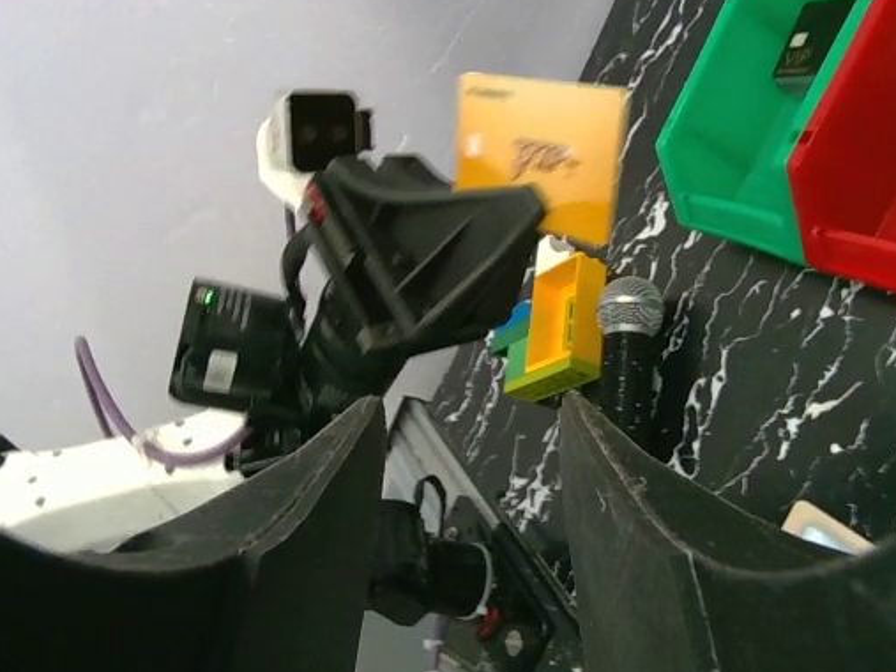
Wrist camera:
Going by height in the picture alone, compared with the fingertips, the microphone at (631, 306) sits higher.
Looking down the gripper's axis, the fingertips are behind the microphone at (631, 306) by 25.5 cm.
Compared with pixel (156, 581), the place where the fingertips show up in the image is higher.
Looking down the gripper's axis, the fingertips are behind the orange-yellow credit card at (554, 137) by 12.9 cm.
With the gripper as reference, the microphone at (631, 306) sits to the right.
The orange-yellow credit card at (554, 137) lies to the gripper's right.
